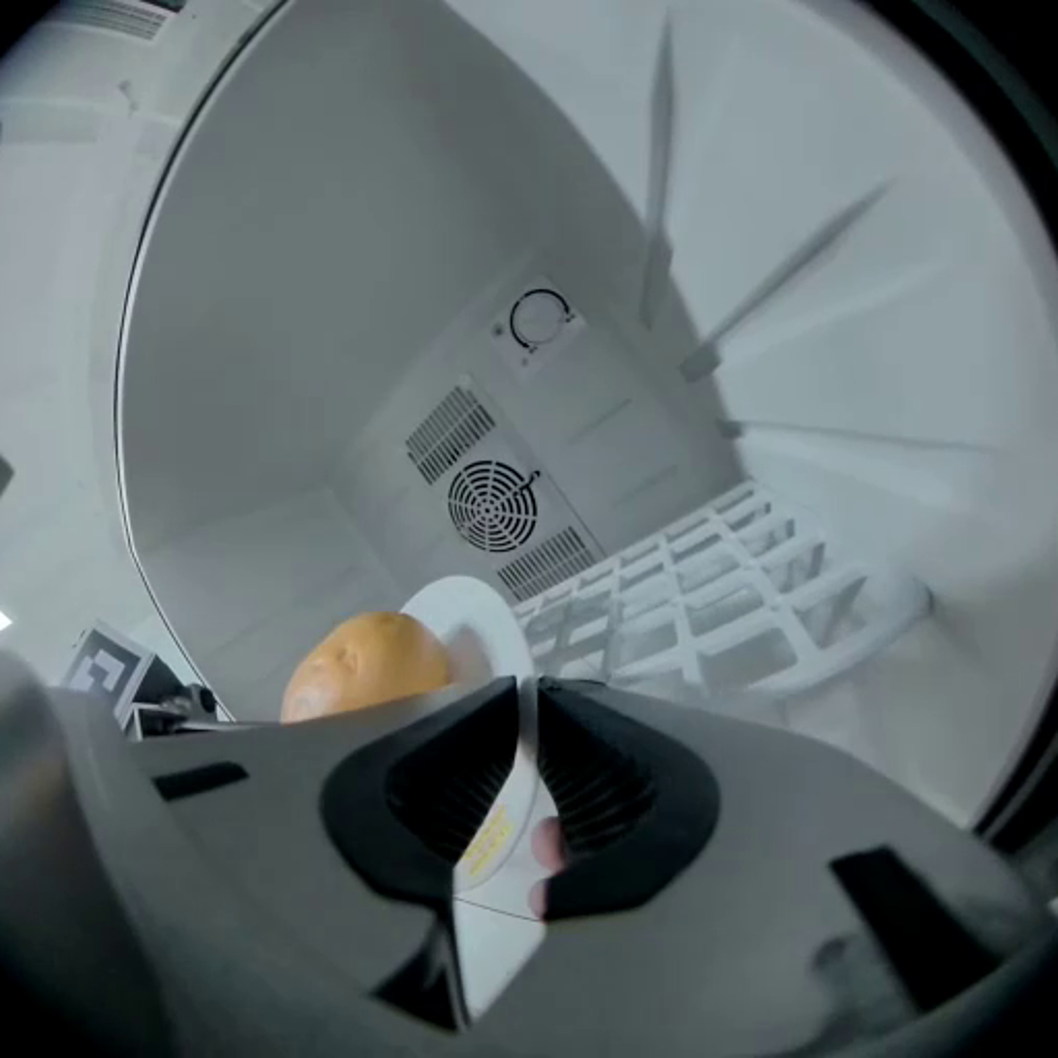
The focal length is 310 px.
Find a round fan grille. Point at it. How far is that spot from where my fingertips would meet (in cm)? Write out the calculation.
Where the fingertips would meet: pixel (504, 669), depth ≈ 10.7 cm
Round fan grille: pixel (492, 505), depth ≈ 25.0 cm
Forward = object depth − fingertip depth = 25.0 − 10.7 = 14.3 cm
Right of the fingertips ≈ -1.8 cm
Down from the fingertips ≈ -6.8 cm
Distance = √(forward² + right² + down²) = √(14.3² + (-1.8)² + (-6.8)²) = 15.9 cm
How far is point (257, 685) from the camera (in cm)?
18.7
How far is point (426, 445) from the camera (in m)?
0.27
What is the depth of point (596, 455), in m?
0.23
